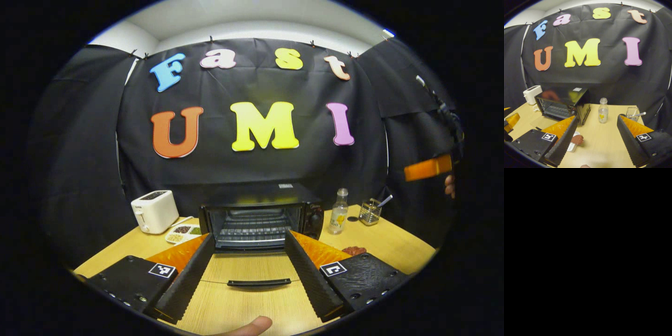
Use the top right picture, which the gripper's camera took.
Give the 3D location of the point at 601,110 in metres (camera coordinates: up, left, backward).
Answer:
(-0.172, -0.072, -0.434)

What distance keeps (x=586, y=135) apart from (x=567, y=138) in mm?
384

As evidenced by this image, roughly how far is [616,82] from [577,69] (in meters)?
0.374

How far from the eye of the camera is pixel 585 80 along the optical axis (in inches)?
29.66

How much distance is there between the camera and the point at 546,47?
28.35 inches

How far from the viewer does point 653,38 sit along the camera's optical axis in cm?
45.3

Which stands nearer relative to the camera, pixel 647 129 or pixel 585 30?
pixel 647 129

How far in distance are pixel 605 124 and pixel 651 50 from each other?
0.808 metres

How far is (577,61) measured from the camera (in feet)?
2.366

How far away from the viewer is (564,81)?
2.627 ft

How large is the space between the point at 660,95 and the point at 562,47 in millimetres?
1145

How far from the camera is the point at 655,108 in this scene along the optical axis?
615 mm

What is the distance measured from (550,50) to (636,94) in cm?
100.2

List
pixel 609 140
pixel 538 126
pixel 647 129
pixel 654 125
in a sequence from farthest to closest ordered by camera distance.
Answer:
pixel 654 125 → pixel 538 126 → pixel 609 140 → pixel 647 129

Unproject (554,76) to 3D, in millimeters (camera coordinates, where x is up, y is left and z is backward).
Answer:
(89, 360, -815)

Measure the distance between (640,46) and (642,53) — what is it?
7.9 centimetres

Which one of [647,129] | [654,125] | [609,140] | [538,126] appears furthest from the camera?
[654,125]

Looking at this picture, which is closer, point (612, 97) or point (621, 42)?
point (621, 42)

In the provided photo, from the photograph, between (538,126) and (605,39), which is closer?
(538,126)

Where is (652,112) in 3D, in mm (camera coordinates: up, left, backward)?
(-362, -721, -636)

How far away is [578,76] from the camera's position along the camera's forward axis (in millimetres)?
760

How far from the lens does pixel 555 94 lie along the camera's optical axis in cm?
51.6

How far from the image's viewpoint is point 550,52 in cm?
73.7
